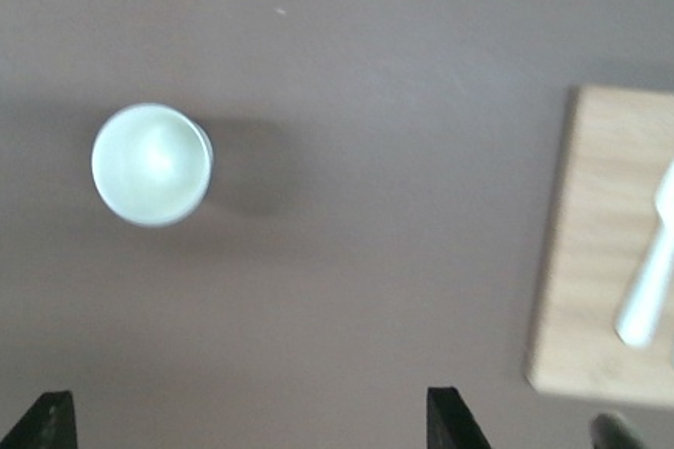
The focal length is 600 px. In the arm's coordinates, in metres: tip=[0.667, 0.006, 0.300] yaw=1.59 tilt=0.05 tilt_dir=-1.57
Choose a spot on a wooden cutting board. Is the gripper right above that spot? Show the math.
Wooden cutting board: at (631, 256)
Spot straight below the gripper: (292, 213)
Offset right in the image ≈ 0.256 m
Offset up in the image ≈ -0.032 m
Image right, in the arm's axes = (cos(yaw), sin(yaw)) = (cos(1.59), sin(1.59)) = (-0.019, 1.000)
Image up, in the arm's axes = (-sin(yaw), cos(yaw)) = (-1.000, -0.019)
Move = offset right · image right + offset up · image up = 0.256 · (-0.019, 1.000) + (-0.032) · (-1.000, -0.019) = (0.027, 0.257) m
Target = tip + move = (0.667, 0.006) + (0.027, 0.257) = (0.694, 0.263) m
Length of the move = √(0.027² + 0.257²) = 0.258 m
Lined up (within 0.02 m)? 0.258 ≥ 0.02, so no
